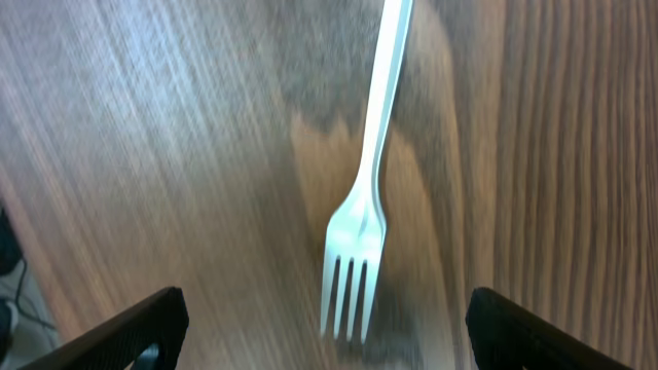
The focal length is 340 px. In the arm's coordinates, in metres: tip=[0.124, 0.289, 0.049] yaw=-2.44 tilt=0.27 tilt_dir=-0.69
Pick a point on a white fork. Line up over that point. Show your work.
White fork: at (372, 185)
Spot straight below the gripper: (335, 233)
Gap right in the picture ≈ 0.016 m
Gap up in the picture ≈ 0.023 m
Picture right, in the arm's axes = (cos(yaw), sin(yaw)) = (cos(-2.44), sin(-2.44)) = (-0.764, -0.645)
Picture up, in the arm's axes = (-sin(yaw), cos(yaw)) = (0.645, -0.764)
Move = gap right × picture right + gap up × picture up = 0.016 × (-0.764, -0.645) + 0.023 × (0.645, -0.764) = (0.003, -0.028) m
Target = tip + move = (0.124, 0.289) + (0.003, -0.028) = (0.127, 0.261) m
Length of the move = √(0.003² + (-0.028)²) = 0.028 m
Lined up to begin with (within 0.02 m)? 0.028 ≥ 0.02, so no
